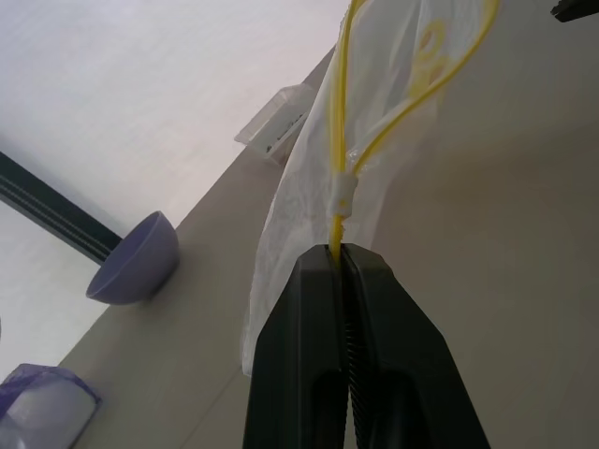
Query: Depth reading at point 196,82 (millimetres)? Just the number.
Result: 795
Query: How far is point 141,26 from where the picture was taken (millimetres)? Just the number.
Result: 723
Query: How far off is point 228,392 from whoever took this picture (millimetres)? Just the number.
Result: 259
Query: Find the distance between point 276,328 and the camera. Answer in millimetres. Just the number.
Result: 68
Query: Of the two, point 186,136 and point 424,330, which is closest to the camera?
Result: point 424,330
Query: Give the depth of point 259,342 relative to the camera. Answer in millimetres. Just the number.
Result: 66
